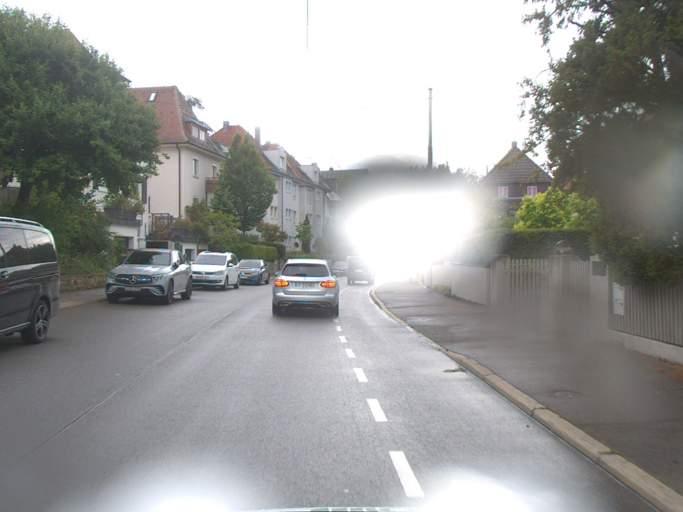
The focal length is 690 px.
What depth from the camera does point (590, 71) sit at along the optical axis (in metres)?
8.39

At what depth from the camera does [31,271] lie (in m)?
10.8

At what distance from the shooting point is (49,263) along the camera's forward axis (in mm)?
11462

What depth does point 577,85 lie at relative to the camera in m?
9.36

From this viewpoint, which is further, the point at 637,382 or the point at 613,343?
the point at 613,343

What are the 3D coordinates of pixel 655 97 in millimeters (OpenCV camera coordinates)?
(3819, -1843, 8434)

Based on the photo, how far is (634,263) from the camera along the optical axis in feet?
30.6

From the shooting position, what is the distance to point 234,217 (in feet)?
179

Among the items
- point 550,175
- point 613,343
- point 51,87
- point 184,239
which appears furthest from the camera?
point 184,239

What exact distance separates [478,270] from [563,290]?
31.5 feet

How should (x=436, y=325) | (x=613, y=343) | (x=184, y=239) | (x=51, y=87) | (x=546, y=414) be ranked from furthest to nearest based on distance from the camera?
(x=184, y=239), (x=51, y=87), (x=436, y=325), (x=613, y=343), (x=546, y=414)

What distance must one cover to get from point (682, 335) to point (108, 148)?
17.4m

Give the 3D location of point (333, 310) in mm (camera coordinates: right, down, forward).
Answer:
(-210, 1333, 17608)

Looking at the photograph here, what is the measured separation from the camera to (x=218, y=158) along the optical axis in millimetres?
60690

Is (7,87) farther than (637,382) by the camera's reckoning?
Yes

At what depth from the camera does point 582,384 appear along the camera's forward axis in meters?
7.53

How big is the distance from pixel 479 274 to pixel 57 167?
13.5 meters

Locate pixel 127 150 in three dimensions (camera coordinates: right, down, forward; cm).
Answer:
(-729, -342, 2331)

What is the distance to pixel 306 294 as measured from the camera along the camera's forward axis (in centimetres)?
1702

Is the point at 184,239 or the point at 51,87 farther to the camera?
the point at 184,239

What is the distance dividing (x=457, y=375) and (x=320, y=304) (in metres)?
8.64

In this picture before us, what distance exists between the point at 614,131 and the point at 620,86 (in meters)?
2.29

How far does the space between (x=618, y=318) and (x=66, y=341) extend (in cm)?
877
